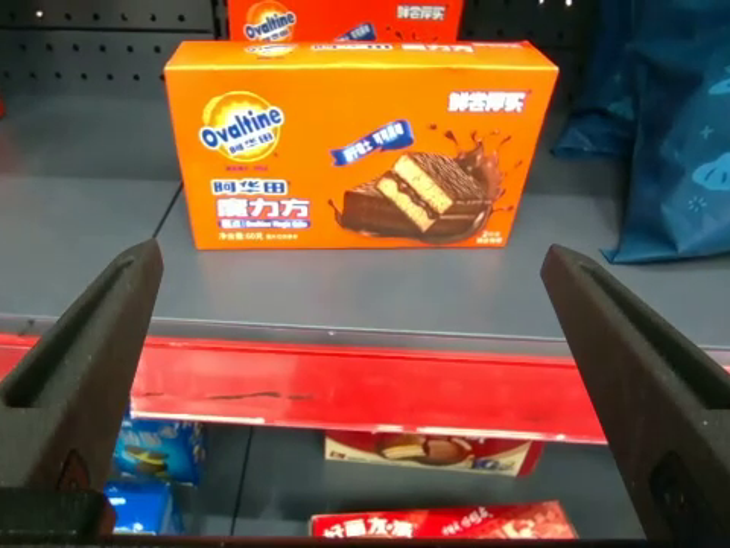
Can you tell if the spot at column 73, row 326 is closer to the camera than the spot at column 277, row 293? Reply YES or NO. YES.
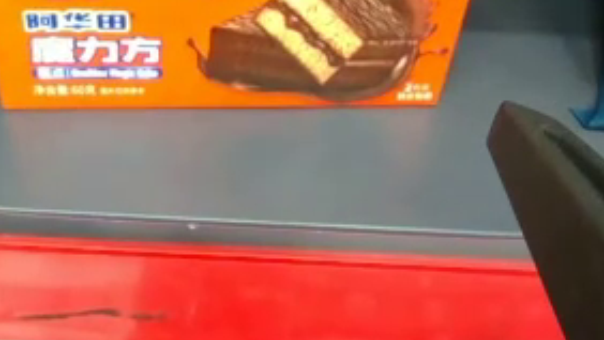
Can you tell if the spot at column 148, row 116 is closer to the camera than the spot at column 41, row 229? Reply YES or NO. NO.
